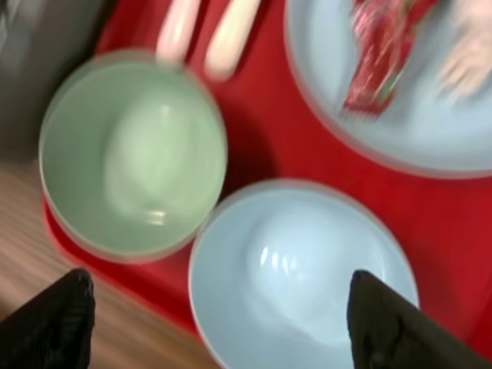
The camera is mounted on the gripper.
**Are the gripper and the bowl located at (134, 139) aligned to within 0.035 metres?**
No

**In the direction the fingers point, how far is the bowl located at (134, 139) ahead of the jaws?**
200 millimetres

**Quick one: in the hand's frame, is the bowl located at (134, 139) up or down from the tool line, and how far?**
Down 60 millimetres

